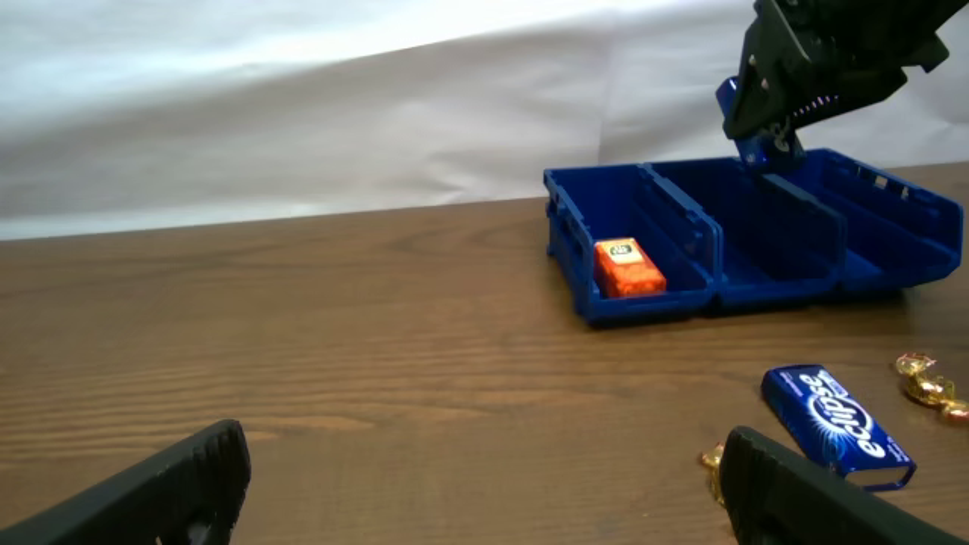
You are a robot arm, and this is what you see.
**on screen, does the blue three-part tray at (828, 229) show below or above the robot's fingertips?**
Above

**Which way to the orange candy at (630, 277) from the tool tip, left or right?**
Right

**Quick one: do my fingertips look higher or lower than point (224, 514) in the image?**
Higher

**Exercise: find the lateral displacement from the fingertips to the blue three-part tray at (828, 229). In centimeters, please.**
Right: 25.5 centimeters

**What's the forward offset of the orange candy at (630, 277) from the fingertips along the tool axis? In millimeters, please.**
About 276 millimeters

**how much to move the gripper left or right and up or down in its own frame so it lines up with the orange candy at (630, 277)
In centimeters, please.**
Right: 10.3 centimeters, down: 9.9 centimeters

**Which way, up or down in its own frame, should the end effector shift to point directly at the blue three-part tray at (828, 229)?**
Down

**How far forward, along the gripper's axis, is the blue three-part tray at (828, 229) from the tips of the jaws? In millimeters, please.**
About 298 millimeters

